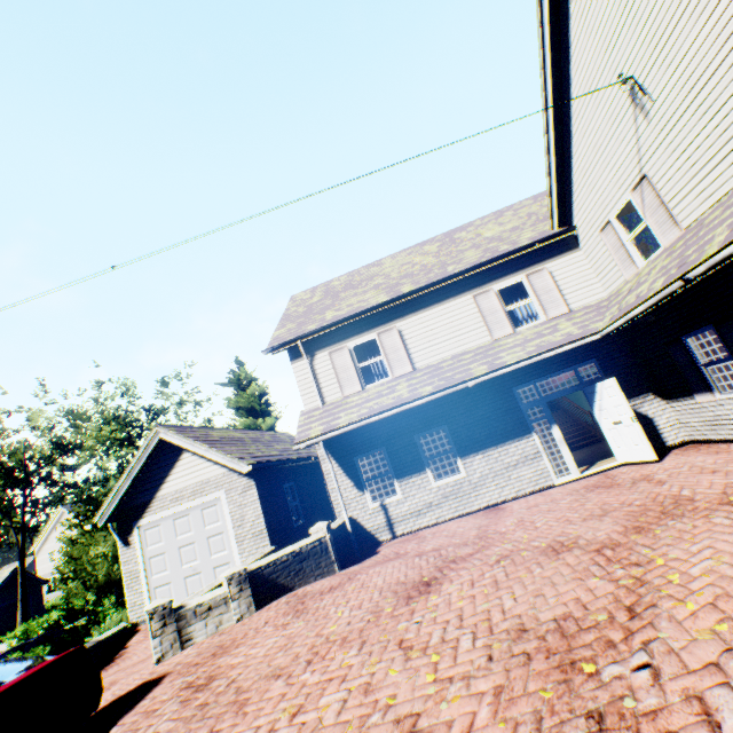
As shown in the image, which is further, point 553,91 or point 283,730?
point 553,91

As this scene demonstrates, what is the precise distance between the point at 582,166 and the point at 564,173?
91 cm

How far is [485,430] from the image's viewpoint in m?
11.0

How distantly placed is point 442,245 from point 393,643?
1460 cm

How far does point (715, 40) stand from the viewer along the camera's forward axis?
5789mm

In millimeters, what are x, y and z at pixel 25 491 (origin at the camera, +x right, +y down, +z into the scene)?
(-25494, 9383, 27422)

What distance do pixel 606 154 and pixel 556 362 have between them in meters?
5.46

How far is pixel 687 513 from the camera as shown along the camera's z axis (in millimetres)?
5312

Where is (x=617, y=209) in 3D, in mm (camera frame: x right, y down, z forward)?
(6329, -3965, 9227)

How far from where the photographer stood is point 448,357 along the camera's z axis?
11555 mm

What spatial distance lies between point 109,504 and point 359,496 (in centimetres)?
838

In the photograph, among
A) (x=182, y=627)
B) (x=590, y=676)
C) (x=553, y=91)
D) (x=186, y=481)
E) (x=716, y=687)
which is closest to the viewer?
(x=716, y=687)

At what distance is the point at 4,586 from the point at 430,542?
44.3 meters

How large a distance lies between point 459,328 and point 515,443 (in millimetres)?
3886

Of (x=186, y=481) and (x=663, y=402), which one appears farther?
(x=186, y=481)

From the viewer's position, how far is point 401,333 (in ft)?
39.5

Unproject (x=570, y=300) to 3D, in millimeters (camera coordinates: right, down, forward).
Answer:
(6280, -2023, 11258)

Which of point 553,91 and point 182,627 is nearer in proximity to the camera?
point 182,627

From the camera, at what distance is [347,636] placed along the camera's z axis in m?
4.79

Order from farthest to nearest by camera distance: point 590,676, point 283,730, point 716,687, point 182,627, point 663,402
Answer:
point 663,402 → point 182,627 → point 283,730 → point 590,676 → point 716,687

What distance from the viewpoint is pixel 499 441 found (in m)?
10.8

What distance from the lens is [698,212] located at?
716cm

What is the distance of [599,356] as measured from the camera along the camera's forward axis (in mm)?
10797
